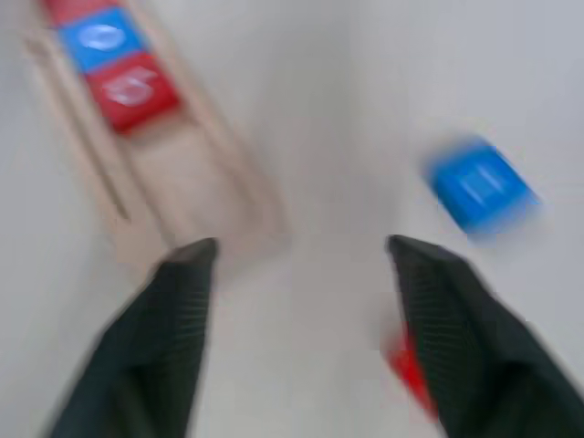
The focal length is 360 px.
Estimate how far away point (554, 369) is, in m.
0.061
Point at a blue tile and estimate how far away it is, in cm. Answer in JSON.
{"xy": [102, 38], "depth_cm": 15.0}
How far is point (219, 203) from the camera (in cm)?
14.8
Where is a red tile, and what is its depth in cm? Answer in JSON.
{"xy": [132, 91], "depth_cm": 14.5}
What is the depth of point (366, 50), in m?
0.174
